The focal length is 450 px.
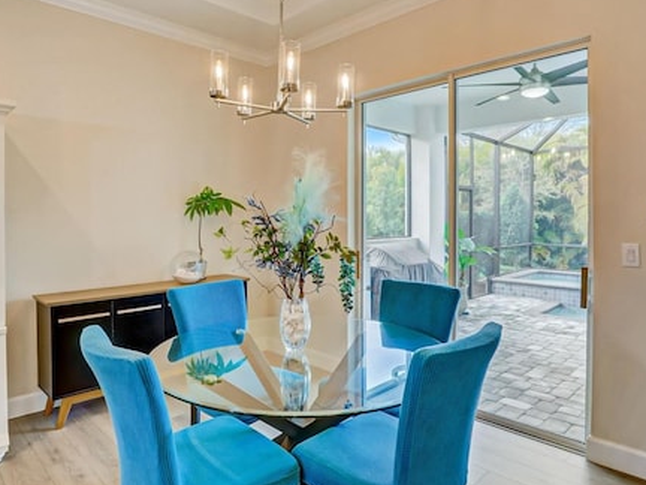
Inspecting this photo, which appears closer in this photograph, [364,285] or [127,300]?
[127,300]

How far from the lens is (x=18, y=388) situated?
2973 millimetres

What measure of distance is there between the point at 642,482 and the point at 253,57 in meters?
4.09

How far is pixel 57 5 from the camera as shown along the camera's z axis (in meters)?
2.97

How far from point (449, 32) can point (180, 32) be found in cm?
215

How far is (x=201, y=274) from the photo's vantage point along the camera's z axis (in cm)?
367

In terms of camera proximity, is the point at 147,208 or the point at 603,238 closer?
the point at 603,238

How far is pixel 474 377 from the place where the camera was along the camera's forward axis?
1465mm

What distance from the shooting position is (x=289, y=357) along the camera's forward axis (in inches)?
82.5

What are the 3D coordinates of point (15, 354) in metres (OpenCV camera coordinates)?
(-2.04, 0.73, 2.95)

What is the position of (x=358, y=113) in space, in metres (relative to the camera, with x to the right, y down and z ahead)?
(0.29, -1.08, 3.70)

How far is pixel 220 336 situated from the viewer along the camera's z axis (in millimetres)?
2421

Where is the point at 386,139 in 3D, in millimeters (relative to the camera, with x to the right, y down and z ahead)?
(513, -842, 3652)

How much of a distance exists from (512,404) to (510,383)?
0.67 ft

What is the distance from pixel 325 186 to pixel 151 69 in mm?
2458

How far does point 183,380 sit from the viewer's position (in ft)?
5.93

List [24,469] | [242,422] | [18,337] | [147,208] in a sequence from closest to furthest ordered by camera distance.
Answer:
[242,422] → [24,469] → [18,337] → [147,208]

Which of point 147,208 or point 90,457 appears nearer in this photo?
point 90,457

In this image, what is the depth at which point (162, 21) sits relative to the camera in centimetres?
345

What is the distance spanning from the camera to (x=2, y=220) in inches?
94.4

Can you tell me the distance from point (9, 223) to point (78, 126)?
0.81 metres

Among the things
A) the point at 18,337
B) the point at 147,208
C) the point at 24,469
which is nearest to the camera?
the point at 24,469

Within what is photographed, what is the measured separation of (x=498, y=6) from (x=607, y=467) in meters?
2.64
